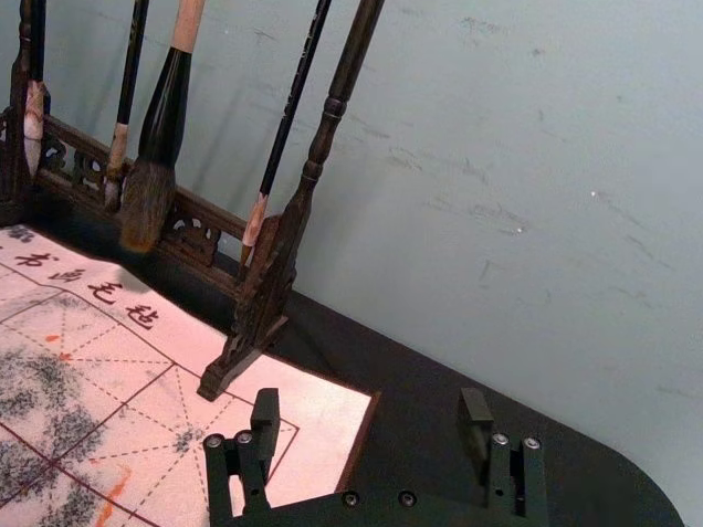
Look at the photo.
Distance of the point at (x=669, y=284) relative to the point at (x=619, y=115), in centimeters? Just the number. 14.6
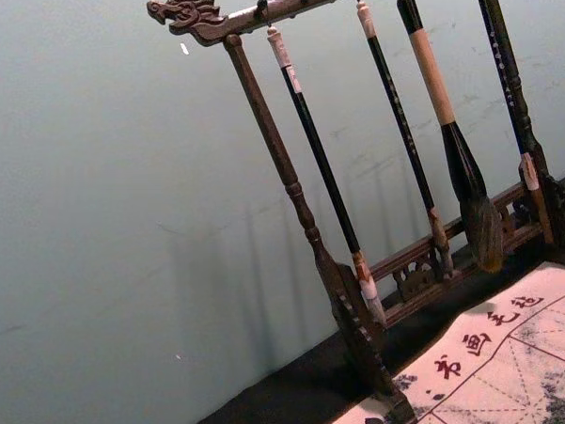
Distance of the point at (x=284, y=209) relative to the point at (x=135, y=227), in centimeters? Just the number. 15.2
